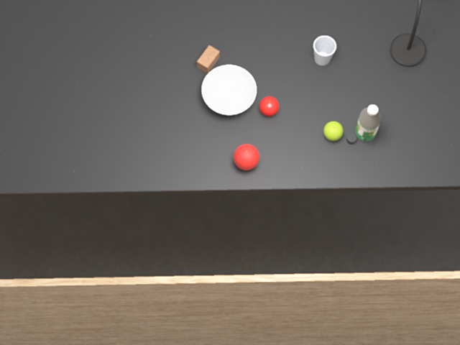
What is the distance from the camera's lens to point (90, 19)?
12.133 ft

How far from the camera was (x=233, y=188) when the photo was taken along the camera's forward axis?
3.499 m

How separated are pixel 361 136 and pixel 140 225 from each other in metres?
1.100

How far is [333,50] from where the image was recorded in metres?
3.604

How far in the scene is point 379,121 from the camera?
11.298ft

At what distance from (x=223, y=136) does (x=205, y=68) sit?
0.229 m

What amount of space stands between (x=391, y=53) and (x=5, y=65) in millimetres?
1221

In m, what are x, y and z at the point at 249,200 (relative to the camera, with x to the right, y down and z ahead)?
(0.072, 0.104, 4.326)

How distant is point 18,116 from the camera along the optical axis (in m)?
3.572

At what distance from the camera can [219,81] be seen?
3612 mm

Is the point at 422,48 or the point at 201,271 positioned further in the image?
the point at 201,271

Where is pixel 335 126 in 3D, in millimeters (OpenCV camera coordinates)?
(321, -139, 3518)

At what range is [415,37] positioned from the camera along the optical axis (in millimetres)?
3673

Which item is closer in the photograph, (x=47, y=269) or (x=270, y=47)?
(x=270, y=47)

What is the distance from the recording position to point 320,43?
362.1cm

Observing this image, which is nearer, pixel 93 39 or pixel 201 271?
pixel 93 39

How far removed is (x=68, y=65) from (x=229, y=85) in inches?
20.21
